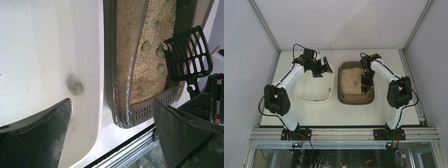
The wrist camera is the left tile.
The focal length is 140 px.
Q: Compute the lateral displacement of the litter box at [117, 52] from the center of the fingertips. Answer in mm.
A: right 11 mm
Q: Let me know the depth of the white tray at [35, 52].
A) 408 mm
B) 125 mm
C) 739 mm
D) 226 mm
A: D) 226 mm
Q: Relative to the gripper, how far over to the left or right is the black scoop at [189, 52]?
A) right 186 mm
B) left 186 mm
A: A) right 186 mm
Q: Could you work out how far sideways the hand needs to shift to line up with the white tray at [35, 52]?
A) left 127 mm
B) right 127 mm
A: A) left 127 mm
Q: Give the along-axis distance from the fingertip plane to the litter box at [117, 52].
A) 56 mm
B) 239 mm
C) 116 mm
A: C) 116 mm
